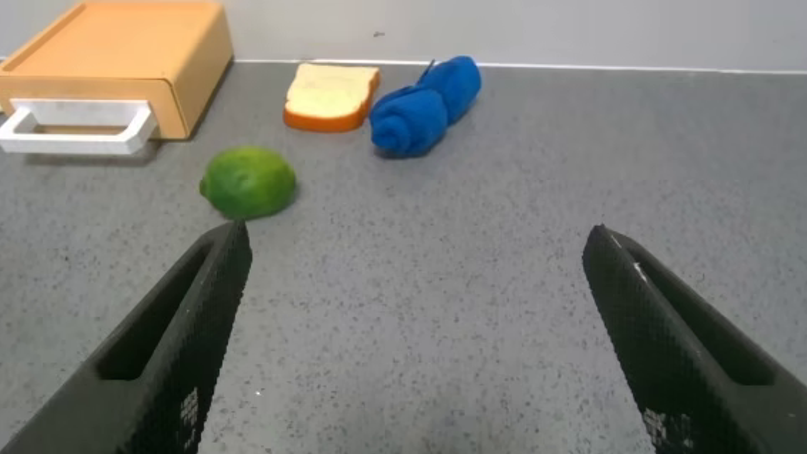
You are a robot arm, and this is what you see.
At full length, the white handle measures close to 156 millimetres.
